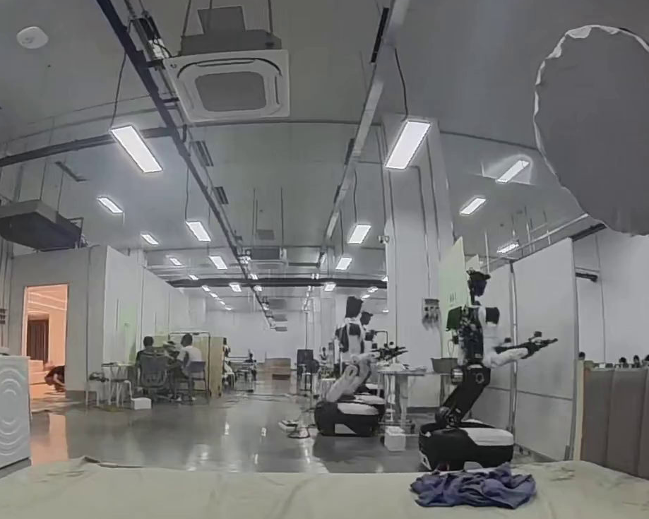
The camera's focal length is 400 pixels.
point (436, 110) camera distance: 23.4ft
estimated depth of point (464, 109): 23.1ft
distance from camera to point (511, 346): 9.3ft
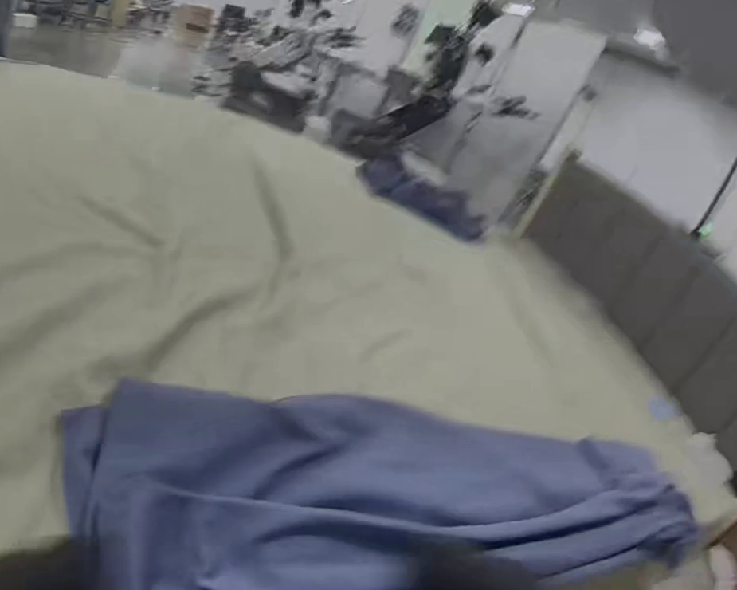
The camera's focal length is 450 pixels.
point (225, 336) camera distance: 1.0ft
estimated depth of point (448, 12): 12.6ft
distance from camera to point (57, 175): 1.3ft
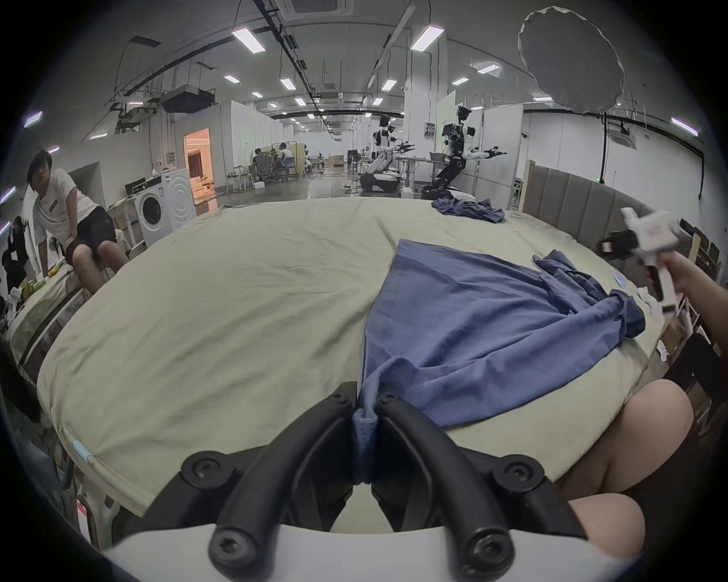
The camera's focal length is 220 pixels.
point (485, 191) camera distance: 9.5ft
estimated depth of point (338, 252): 1.4ft
distance from camera to point (360, 371): 0.7ft
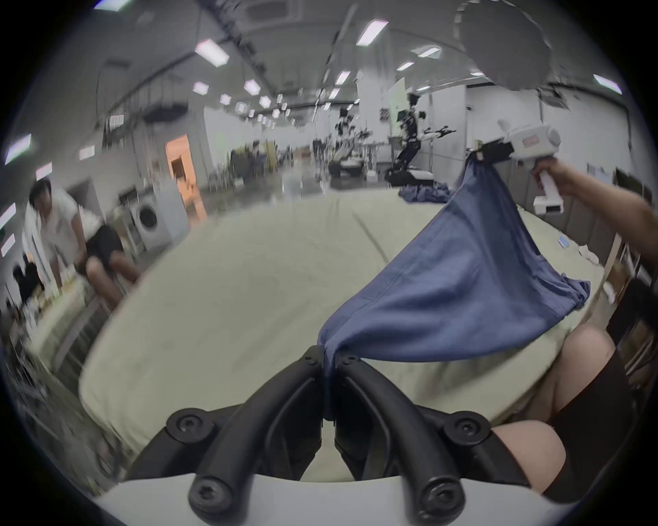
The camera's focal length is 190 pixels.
point (362, 390) camera distance: 0.2ft
estimated depth of point (431, 146): 9.6ft
distance from camera to point (246, 390): 0.8ft
